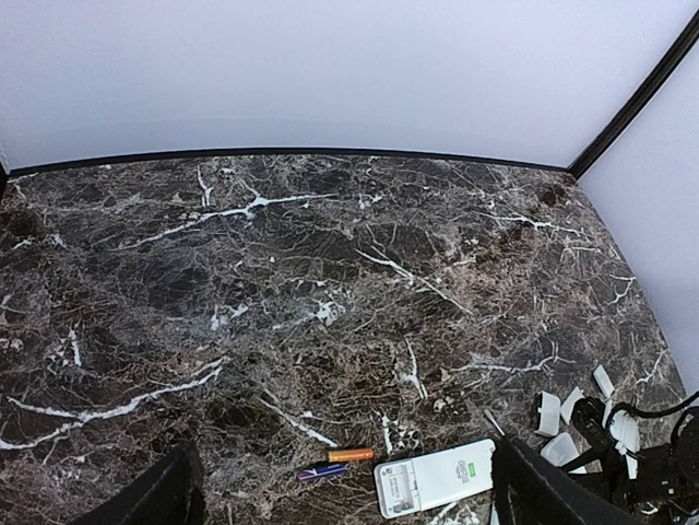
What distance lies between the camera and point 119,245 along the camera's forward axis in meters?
0.37

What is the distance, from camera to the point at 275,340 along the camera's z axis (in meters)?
0.37

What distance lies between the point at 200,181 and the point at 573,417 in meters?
0.49

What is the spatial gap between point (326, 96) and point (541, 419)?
508mm

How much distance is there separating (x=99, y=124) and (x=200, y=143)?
5.78 inches

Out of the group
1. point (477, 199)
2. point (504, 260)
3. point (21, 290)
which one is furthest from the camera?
point (477, 199)

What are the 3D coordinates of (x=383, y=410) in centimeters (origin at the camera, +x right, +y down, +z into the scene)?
(4.4, 14.8, 35.7)

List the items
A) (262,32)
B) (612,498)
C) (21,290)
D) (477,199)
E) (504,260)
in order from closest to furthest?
(612,498), (21,290), (262,32), (504,260), (477,199)

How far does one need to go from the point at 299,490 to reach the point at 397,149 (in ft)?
1.74

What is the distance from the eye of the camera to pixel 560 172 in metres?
0.76

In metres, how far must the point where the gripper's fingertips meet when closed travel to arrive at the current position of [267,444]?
0.25

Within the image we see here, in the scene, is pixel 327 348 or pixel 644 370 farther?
pixel 644 370

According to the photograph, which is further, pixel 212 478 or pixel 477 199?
pixel 477 199

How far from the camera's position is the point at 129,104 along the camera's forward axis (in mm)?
390

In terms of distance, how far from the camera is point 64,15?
261mm

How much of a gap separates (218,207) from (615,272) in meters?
0.74

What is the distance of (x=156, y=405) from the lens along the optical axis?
0.30 m

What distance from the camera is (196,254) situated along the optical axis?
1.282 ft

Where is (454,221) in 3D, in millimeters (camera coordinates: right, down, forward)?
(170, -63, 539)

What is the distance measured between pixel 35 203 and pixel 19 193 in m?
0.04

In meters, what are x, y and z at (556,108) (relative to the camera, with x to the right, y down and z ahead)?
(0.430, -0.308, 0.617)

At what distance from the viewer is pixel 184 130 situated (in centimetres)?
45.7

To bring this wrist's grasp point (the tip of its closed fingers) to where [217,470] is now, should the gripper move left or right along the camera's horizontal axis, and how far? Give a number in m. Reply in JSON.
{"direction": "left", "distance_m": 0.110}

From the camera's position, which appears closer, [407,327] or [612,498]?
[612,498]

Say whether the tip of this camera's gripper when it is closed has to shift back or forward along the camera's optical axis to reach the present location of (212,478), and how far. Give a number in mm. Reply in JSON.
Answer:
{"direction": "forward", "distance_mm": 186}

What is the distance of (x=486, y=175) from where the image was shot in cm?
63.5

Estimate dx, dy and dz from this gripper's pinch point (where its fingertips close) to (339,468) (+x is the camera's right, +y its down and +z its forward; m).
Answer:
(-0.003, 0.133, 0.216)
